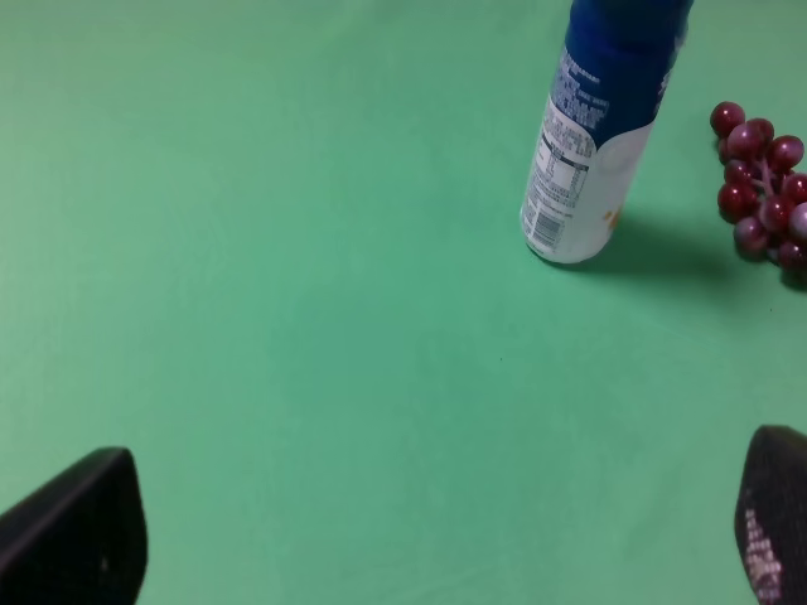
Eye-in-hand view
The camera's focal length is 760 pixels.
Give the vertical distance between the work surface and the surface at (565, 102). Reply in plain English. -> Its height is 11.2 cm.
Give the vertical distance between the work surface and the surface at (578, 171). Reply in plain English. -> It's 7.7 cm up.
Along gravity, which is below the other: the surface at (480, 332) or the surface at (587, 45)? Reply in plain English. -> The surface at (480, 332) is lower.
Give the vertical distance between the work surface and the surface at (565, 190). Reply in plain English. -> It's 6.2 cm up.
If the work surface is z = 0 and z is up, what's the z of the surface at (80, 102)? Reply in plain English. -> Its height is 0.0 cm.
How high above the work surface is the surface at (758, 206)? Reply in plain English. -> It's 1.6 cm up.
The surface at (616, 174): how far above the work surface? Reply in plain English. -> It's 7.6 cm up.
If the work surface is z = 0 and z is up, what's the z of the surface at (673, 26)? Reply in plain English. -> Its height is 15.8 cm.
